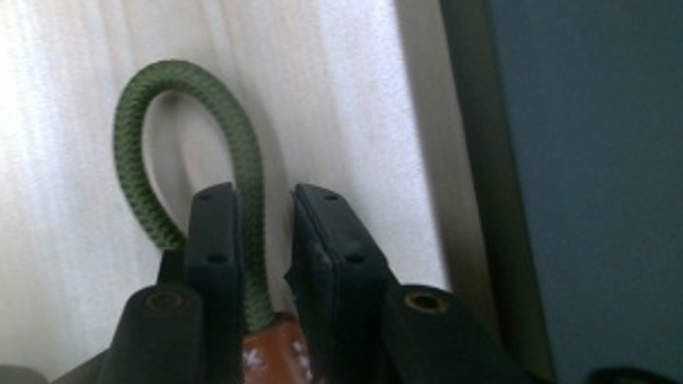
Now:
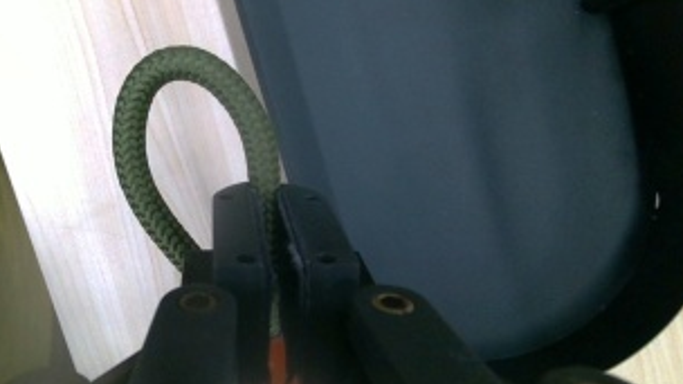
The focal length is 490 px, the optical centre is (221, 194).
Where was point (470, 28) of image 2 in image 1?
out of view
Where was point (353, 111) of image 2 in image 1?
[662, 216]
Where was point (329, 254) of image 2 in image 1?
on the gripper
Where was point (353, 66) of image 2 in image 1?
[676, 122]
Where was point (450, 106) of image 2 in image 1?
out of view
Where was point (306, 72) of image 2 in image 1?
[563, 128]
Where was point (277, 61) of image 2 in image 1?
[502, 100]
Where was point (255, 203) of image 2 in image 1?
on the gripper
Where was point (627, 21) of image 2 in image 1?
out of view
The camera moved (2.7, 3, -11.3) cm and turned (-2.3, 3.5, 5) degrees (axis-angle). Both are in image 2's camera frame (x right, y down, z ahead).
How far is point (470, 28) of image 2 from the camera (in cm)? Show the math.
Same point in image 1: out of view, so can't triangulate
Depth ≈ 21.0 cm
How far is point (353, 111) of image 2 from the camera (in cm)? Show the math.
Same point in image 1: (662, 216)
Lens distortion: small
Corrected for the turn = (662, 216) rotated by (2.3, -3.5, -5) degrees = (610, 160)
Parallax in x = 610 - 353 = 257 px
Pixels from centre = 610 - 221 = 389 px
Depth = (focal length · move right - pixels from centre · move ahead) / parallax = (490 · 2.7 - 389 · (-11.3)) / 257 = (1323 - (-4395.7)) / 257 = 5718.7 / 257 = 22.3 cm
